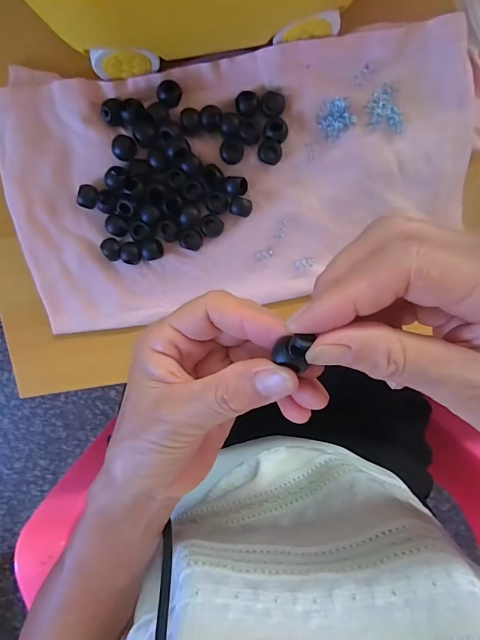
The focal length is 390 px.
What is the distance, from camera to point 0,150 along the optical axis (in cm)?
25.8

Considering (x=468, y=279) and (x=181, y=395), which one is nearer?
(x=468, y=279)

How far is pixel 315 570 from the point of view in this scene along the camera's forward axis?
240mm

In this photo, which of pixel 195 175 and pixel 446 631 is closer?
pixel 446 631

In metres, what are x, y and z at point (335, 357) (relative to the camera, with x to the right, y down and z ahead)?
(0.035, 0.014, 0.142)

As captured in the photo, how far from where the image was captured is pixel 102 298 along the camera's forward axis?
27.6 centimetres

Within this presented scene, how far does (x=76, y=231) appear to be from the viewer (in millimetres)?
266

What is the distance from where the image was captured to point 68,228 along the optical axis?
0.27 meters

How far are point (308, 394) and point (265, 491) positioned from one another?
0.19 meters

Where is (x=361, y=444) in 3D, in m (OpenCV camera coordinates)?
(0.166, 0.170, 0.528)

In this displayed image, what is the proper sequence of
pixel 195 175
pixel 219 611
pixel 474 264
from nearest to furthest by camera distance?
1. pixel 474 264
2. pixel 219 611
3. pixel 195 175

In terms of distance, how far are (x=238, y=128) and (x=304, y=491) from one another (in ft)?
0.91

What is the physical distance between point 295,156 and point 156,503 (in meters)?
0.23

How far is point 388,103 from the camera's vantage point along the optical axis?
0.25 metres

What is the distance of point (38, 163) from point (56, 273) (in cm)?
7.3

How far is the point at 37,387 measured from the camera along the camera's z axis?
29.3cm

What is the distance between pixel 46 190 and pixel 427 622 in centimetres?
33.6

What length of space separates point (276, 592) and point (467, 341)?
0.586 ft

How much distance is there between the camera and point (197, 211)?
25.9 centimetres

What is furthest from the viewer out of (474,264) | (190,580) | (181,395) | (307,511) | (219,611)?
(307,511)

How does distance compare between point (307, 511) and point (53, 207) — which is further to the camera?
point (307, 511)

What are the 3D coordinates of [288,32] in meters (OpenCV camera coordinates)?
(0.029, -0.171, 0.232)

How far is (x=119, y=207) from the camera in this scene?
0.26 metres
